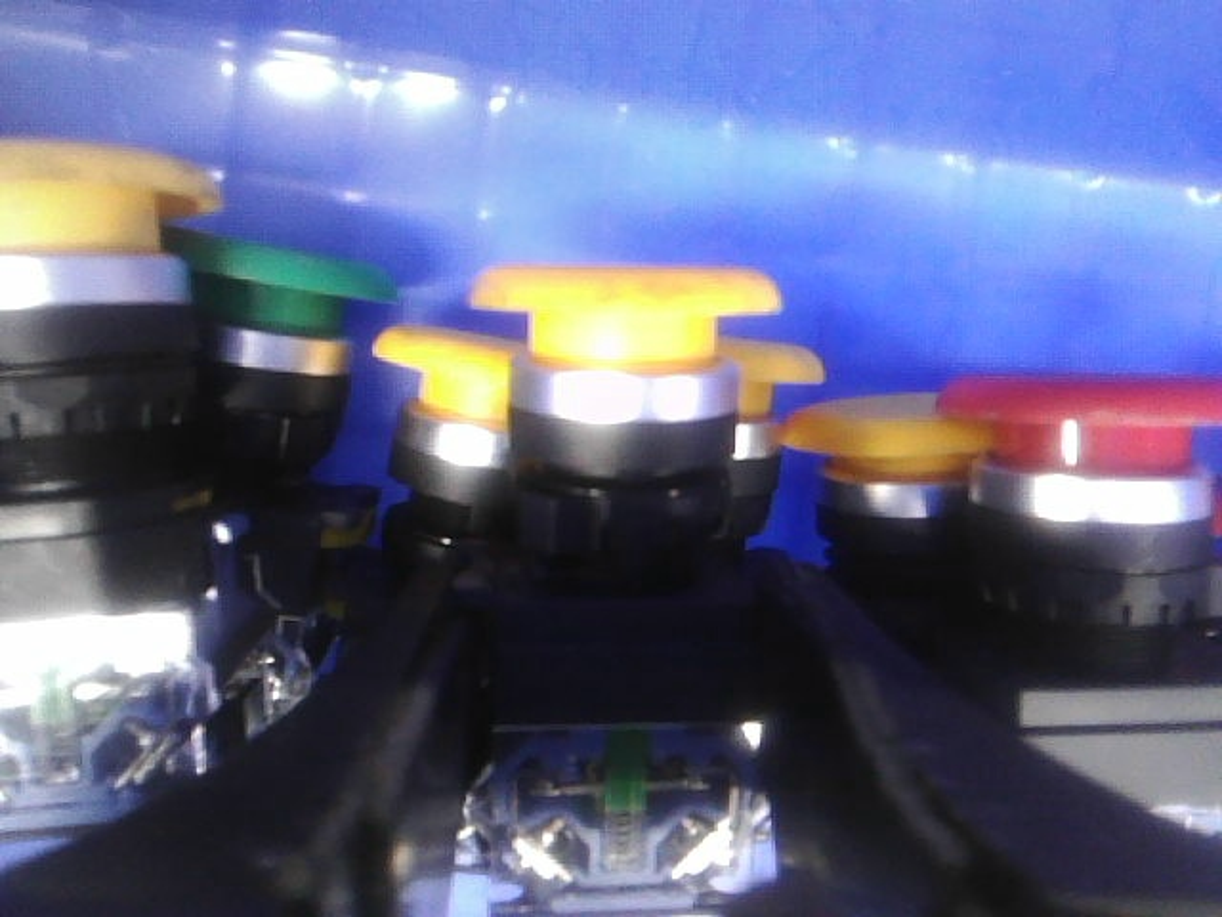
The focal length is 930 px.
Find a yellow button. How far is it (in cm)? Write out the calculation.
Location: (596, 316)
Endpoints: (624, 367), (627, 266)
Size in the image = sqrt((627 - 624)^2 + (367 - 266)^2) = 101 px
True size ≈ 1.2 cm
Distance = focal length * true size / size in the image = 930 * 1.2 / 101 = 11.0 cm
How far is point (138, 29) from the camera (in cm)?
15.8
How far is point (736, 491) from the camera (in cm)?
13.9
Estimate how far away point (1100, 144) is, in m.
0.171
